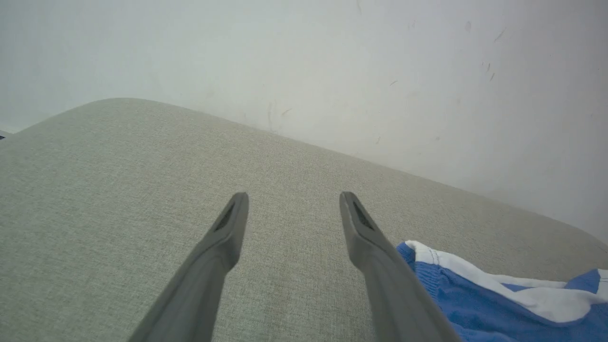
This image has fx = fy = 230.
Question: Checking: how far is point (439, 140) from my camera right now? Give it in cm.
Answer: 54.1

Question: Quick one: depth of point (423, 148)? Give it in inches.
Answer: 21.9

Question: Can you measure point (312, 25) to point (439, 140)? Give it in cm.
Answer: 38.0

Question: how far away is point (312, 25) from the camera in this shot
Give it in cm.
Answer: 44.3

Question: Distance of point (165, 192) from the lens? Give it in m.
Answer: 0.232

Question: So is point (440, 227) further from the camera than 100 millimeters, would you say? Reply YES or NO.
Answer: YES.

